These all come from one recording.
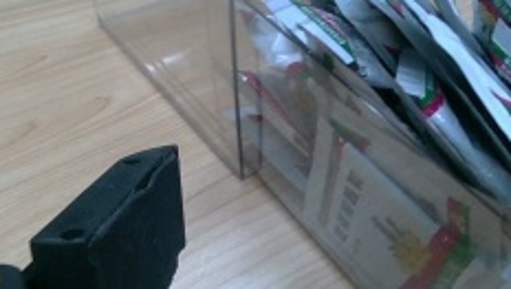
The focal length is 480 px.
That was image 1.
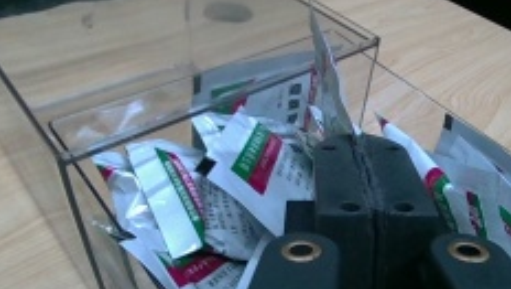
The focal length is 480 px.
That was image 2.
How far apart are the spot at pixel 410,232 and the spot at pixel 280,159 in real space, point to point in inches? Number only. 4.5
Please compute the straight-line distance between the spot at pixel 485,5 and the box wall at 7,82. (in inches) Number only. 45.6
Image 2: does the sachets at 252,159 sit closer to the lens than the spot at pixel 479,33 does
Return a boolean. True
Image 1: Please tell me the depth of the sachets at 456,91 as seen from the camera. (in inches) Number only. 6.0
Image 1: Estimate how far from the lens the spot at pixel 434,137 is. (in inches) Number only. 5.1
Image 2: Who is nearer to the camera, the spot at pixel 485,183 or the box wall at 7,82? spot at pixel 485,183
